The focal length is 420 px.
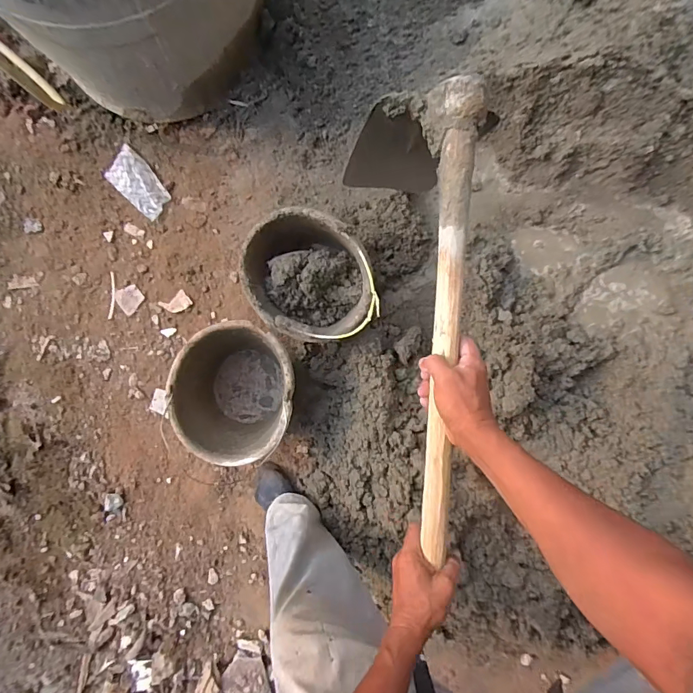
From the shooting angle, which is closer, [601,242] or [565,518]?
[565,518]

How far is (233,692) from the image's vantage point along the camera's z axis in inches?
40.29

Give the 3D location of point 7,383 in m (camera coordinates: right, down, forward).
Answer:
(-0.923, 0.100, 1.150)

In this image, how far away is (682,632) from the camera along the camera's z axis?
0.952 ft

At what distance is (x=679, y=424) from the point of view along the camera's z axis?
89.9 cm

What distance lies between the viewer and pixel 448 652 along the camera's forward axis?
40.34 inches

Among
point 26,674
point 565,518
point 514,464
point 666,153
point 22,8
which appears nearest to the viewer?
point 565,518

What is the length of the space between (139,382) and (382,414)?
0.639 meters

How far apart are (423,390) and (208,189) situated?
85.3 cm

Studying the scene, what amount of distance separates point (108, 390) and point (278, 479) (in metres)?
0.517

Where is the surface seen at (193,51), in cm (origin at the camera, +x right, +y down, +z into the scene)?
(-31.0, -59.9, 85.7)

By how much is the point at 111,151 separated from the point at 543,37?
1072 mm

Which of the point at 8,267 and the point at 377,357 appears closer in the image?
the point at 377,357

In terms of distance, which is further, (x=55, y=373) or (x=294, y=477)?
(x=55, y=373)

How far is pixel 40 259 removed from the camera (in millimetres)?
1151

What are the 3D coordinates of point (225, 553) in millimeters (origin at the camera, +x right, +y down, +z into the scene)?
(-309, 528, 1075)

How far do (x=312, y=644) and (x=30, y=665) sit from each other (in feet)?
3.471

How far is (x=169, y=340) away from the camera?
1.080m

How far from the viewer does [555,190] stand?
3.152 ft

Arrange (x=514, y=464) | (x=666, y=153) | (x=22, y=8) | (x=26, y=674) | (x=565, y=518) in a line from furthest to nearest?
(x=26, y=674), (x=666, y=153), (x=22, y=8), (x=514, y=464), (x=565, y=518)

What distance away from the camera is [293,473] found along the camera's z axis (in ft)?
3.360

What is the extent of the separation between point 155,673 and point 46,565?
417mm

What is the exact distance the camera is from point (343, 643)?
0.542 m
